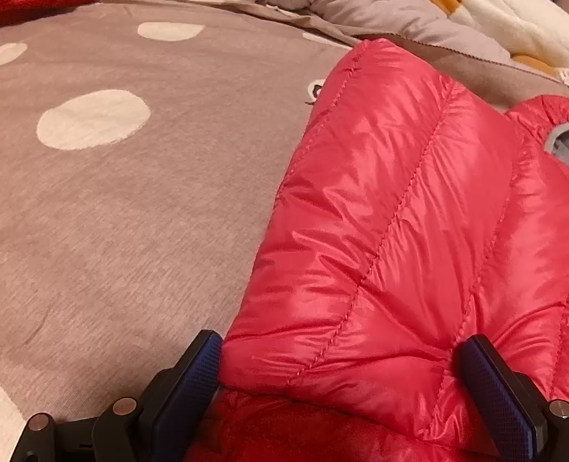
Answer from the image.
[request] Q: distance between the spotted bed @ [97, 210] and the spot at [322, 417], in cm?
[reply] around 11.2 centimeters
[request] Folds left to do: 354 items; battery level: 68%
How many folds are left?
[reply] 354 items
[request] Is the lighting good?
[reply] Yes, the scene is lit well enough to see the stitching and fabric clearly.
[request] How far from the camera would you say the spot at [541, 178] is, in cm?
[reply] around 11.5 centimeters
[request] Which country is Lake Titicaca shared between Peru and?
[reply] Lake Titicaca is shared between Peru and Bolivia.
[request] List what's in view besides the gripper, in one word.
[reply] Textiles
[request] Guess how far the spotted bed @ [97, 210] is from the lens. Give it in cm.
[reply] around 12.4 centimeters
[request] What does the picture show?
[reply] A shiny red quilted garment lies folded on spotted brownish bedding, with two dark gripper fingers at the bottom edge.
